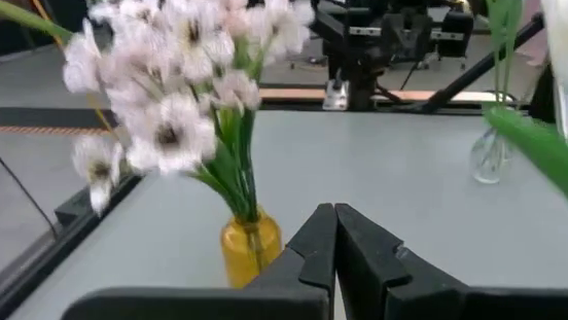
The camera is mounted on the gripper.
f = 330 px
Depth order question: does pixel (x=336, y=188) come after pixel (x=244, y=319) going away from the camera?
yes
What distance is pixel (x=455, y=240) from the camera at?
The range from the camera to pixel (x=455, y=240) is 406 millimeters.
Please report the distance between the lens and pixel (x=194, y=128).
The range from the camera to pixel (x=194, y=128) is 143 millimeters.
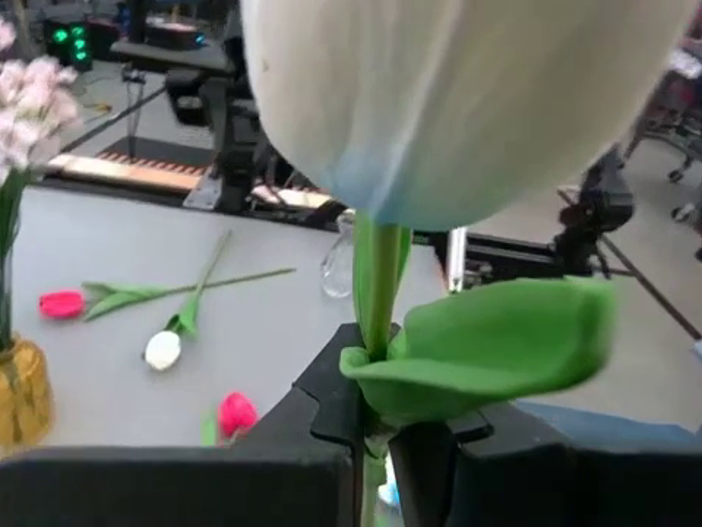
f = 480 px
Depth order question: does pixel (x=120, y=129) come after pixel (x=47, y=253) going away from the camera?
yes
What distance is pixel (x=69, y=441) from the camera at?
The range from the camera to pixel (x=69, y=441) is 407 millimeters.
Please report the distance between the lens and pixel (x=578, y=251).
The range from the camera to pixel (x=578, y=251) is 853 millimeters.
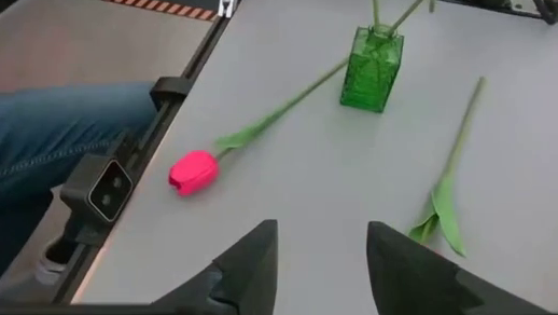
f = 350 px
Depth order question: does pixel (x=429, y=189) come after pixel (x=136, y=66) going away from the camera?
no
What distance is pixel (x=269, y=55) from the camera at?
The range from the camera to pixel (x=269, y=55) is 454 millimeters.
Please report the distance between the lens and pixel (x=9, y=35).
The range from the camera to pixel (x=9, y=35) is 1836 millimeters.
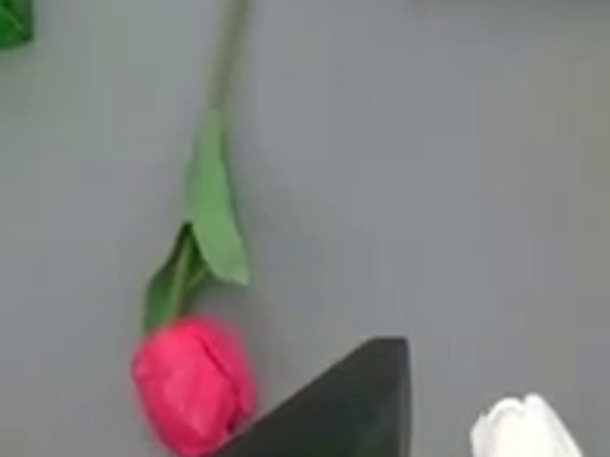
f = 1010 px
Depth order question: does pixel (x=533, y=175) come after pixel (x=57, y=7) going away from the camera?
no
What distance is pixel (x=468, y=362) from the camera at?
The range from the camera to pixel (x=468, y=362) is 335 millimeters.
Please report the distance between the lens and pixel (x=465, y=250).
The range from the camera to pixel (x=465, y=250) is 357 millimeters.
